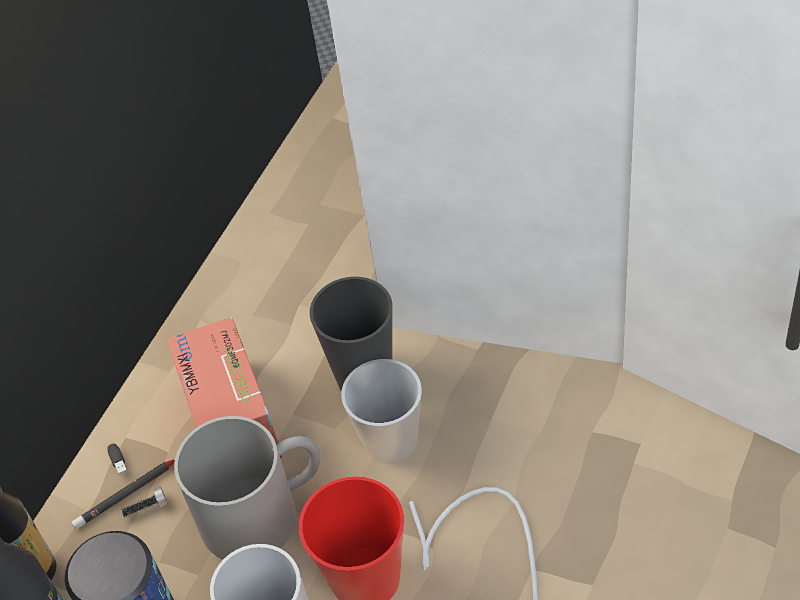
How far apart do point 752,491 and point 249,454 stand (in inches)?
18.05

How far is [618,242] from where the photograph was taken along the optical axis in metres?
1.256

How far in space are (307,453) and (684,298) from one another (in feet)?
1.265

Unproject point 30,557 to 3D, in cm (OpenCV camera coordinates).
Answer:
(-29.8, 20.8, 115.7)

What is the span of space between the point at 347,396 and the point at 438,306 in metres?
0.146

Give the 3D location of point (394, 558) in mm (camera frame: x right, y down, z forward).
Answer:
(-5, 216, 1202)

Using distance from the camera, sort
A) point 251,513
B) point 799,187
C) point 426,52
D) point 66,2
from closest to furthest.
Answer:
1. point 799,187
2. point 426,52
3. point 251,513
4. point 66,2

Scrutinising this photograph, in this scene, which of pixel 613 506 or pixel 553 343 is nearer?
pixel 613 506

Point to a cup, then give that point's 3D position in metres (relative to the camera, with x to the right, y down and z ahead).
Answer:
[383,402], at (-0.016, 0.097, 1.363)

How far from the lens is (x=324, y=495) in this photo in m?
1.229

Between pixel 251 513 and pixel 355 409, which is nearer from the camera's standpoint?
pixel 251 513

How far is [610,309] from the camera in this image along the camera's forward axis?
1.334 metres

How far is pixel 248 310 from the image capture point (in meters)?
1.482

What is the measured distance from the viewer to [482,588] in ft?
4.147

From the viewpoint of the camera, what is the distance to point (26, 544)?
1.254 metres

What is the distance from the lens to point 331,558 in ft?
4.181

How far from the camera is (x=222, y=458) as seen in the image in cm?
131.8

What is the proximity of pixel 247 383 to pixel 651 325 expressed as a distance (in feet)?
1.231
